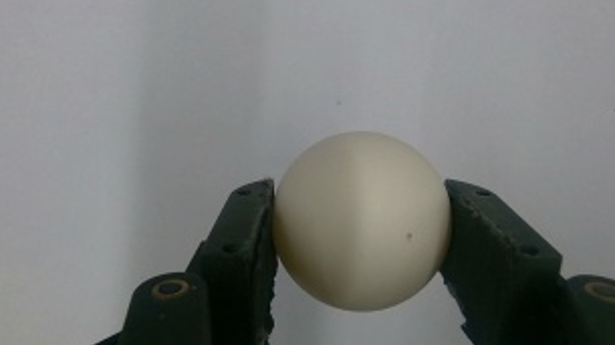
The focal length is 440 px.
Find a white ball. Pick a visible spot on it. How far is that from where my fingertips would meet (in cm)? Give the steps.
Where the fingertips would meet: pixel (358, 216), depth: about 11.4 cm
White ball: pixel (359, 202), depth: about 7.6 cm
Ahead = object depth - fingertip depth = 7.6 - 11.4 = -3.8 cm
Right of the fingertips: about -0.3 cm
Down from the fingertips: about -0.5 cm
Straight-line distance = sqrt(ahead^2 + right^2 + down^2) = sqrt((-3.8)^2 + (-0.3)^2 + (-0.5)^2) = 3.8 cm
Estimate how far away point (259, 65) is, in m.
0.224
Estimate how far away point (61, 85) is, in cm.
24.3
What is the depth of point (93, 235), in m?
0.241
